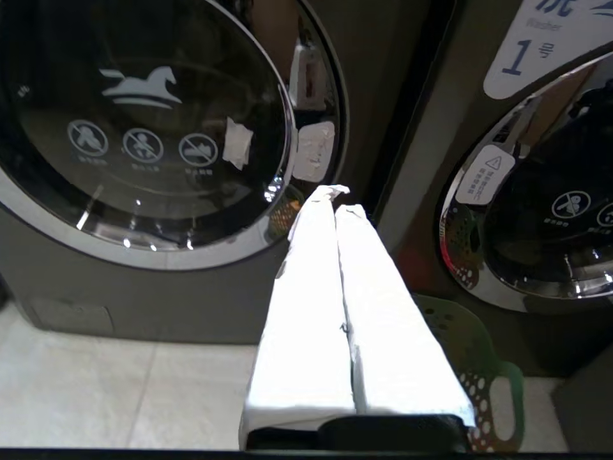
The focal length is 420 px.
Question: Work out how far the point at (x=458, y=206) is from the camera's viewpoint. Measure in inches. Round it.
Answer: 25 in

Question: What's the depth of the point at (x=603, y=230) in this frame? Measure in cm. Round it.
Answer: 67 cm

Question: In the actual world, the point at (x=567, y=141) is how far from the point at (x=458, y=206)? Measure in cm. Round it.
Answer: 16 cm

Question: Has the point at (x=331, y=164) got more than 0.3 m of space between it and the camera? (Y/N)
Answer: Y

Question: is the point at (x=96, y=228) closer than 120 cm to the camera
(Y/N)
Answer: Y

